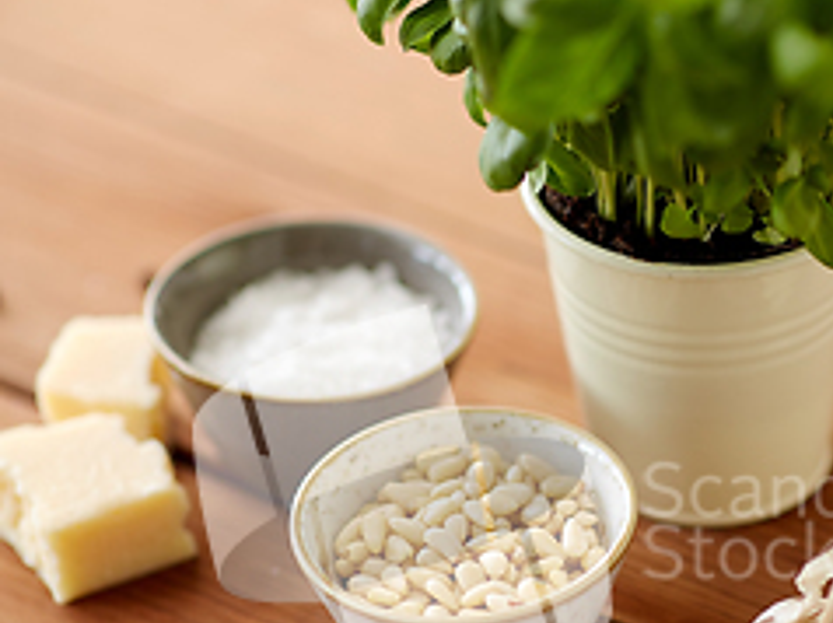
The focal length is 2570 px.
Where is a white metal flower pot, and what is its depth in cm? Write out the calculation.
Pixel: (705, 372)
Opposite edges: (523, 197), (831, 467)
Apparent size = sqrt((831 - 523)**2 + (467 - 197)**2) = 410 px
Actual size ~ 12.6 cm
Depth = focal length * actual size / apparent size = 2570 * 12.6 / 410 = 79.0 cm
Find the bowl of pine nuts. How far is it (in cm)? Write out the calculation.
Pixel: (467, 551)
Opposite edges: (299, 561), (628, 540)
Apparent size = sqrt((628 - 299)**2 + (561 - 540)**2) = 330 px
Actual size ~ 9.7 cm
Depth = focal length * actual size / apparent size = 2570 * 9.7 / 330 = 75.5 cm
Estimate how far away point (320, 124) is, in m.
1.02
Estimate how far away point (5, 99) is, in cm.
102.6
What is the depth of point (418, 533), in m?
0.76
